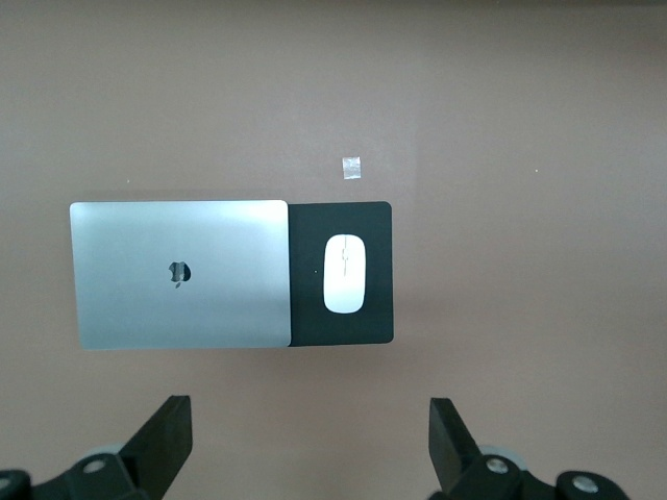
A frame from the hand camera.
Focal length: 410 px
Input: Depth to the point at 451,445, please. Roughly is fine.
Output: About 117 mm
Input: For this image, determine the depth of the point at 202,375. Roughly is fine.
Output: About 594 mm
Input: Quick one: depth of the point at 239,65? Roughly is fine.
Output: About 554 mm
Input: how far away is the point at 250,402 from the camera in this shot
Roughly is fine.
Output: About 599 mm
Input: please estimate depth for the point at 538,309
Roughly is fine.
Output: About 597 mm
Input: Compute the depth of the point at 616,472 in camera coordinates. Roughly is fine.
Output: About 624 mm
